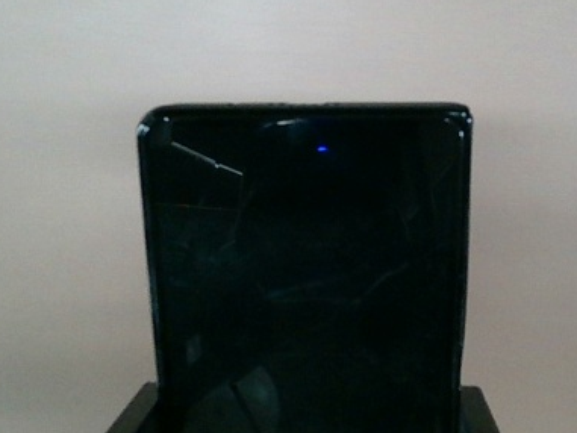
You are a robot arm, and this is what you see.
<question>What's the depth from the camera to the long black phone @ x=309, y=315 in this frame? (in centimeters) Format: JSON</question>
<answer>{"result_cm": 13.1}</answer>
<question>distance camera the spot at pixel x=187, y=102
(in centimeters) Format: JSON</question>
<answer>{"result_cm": 29.5}</answer>
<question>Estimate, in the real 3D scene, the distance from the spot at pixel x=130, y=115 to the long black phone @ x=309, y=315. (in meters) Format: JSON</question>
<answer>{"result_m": 0.197}</answer>
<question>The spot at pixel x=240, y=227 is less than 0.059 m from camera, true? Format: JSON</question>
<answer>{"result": false}</answer>
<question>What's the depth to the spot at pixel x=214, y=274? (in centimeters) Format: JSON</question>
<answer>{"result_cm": 13.1}</answer>
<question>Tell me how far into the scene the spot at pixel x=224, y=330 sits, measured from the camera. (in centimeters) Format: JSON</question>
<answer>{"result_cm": 13.4}</answer>
